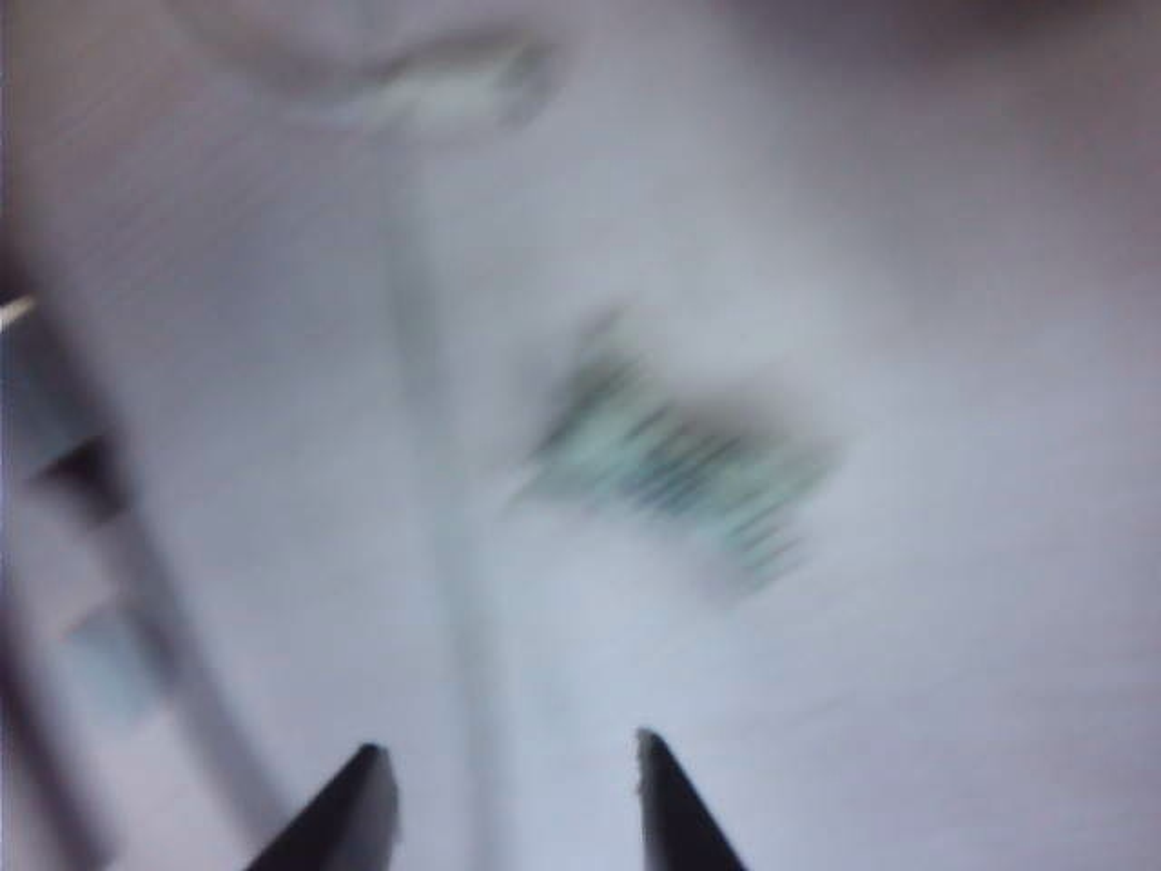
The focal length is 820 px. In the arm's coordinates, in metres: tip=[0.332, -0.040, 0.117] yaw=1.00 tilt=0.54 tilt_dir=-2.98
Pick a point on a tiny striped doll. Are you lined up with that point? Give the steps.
Tiny striped doll: pixel (675, 472)
Going straight down, the gripper lands at: (708, 574)
Gap right in the image ≈ -0.008 m
Gap up in the image ≈ 0.021 m
Image right, in the arm's axes = (cos(yaw), sin(yaw)) = (cos(1.00), sin(1.00)) = (0.540, 0.841)
Image up, in the arm's axes = (-sin(yaw), cos(yaw)) = (-0.841, 0.540)
Move = gap right · image right + gap up · image up = -0.008 · (0.540, 0.841) + 0.021 · (-0.841, 0.540) = (-0.022, 0.005) m
New position = tip + move = (0.332, -0.040) + (-0.022, 0.005) = (0.310, -0.035) m
Length of the move = √((-0.022)² + 0.005²) = 0.023 m
Lined up (within 0.02 m)? 0.023 ≥ 0.02, so no
